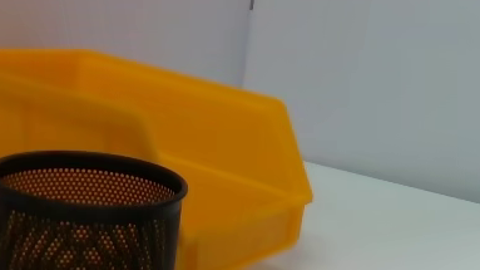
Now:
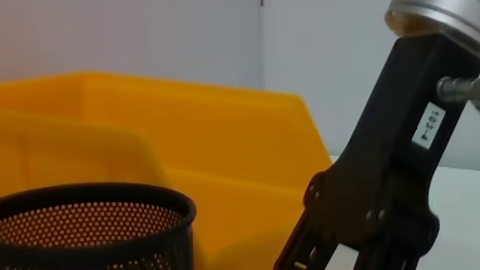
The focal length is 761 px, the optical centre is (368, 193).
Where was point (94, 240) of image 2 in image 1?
[89, 203]
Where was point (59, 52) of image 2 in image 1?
[61, 28]
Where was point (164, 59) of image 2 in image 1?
[154, 48]
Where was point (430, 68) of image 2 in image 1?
moved
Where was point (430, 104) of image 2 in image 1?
moved
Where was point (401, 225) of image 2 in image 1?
moved
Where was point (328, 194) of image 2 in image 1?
moved
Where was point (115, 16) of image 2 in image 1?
[116, 2]
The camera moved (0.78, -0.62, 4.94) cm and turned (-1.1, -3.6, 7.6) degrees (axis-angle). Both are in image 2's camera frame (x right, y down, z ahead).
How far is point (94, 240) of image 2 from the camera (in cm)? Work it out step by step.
Same point in image 1: (89, 203)
Lens distortion: small
Without the rotation = (89, 203) rotated by (1.1, 3.6, -7.6) degrees = (145, 221)
Shift in x = 145 - 94 = 51 px
Pixels from centre = 145 - 368 = -223 px
Depth = (focal length * move right - pixels from centre * move ahead) / shift = (761 * 0.78 - (-223) * 4.94) / 51 = (593.58 - (-1101.62)) / 51 = 1695.2 / 51 = 33.2 cm
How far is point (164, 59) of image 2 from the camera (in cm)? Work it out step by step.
Same point in image 1: (154, 48)
Lens distortion: small
Without the rotation = (154, 48) rotated by (1.1, 3.6, -7.6) degrees = (186, 61)
Shift in x = 186 - 164 = 22 px
Pixels from centre = 186 - 368 = -182 px
Depth = (focal length * move right - pixels from centre * move ahead) / shift = (761 * 0.78 - (-182) * 4.94) / 22 = (593.58 - (-899.08)) / 22 = 1492.66 / 22 = 67.8 cm
